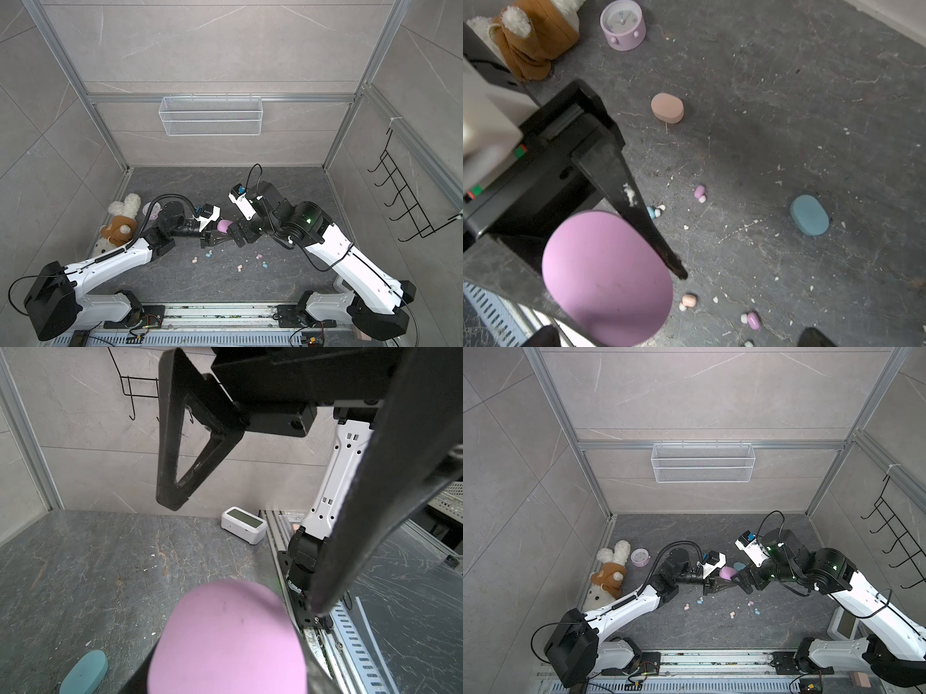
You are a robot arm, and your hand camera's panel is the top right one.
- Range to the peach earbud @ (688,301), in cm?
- About 38.0 centimeters.
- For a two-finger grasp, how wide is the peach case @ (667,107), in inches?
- About 2.5 inches.
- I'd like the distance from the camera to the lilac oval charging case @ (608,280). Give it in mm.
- About 104 millimeters.
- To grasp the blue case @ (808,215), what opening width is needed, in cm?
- About 4.8 centimeters.
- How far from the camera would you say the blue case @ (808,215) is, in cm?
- About 37.9 centimeters.
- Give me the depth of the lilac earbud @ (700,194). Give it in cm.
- About 41.6 centimeters.
